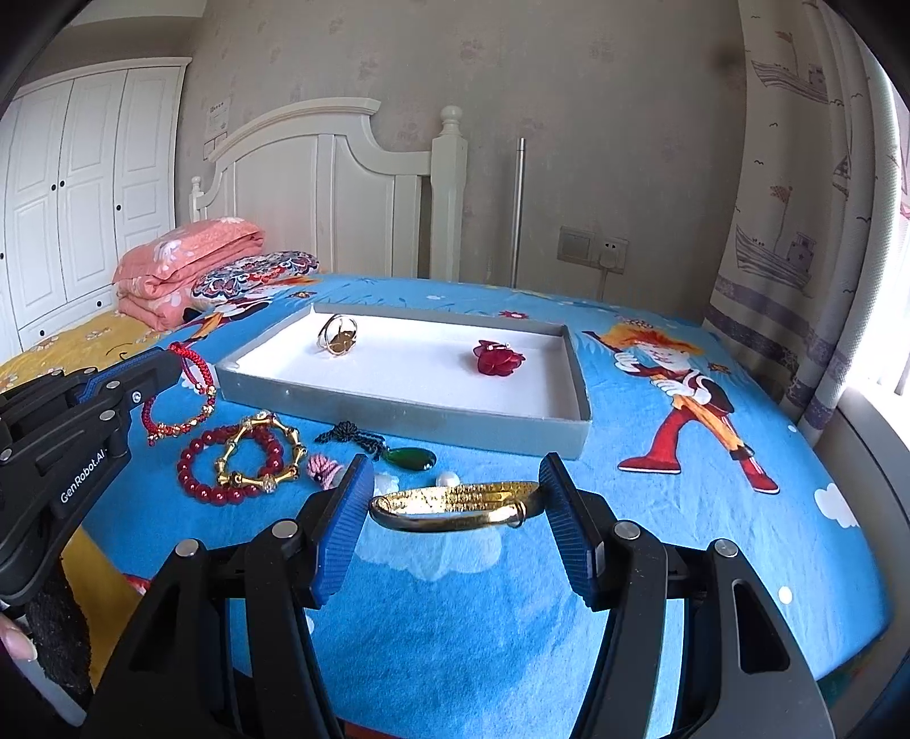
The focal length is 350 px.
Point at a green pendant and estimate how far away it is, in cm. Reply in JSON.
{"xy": [409, 457], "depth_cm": 20.9}
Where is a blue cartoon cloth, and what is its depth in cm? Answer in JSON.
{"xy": [443, 635], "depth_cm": 11.8}
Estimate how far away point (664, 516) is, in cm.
17.2
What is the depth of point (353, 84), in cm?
80.7
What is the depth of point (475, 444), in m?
0.224
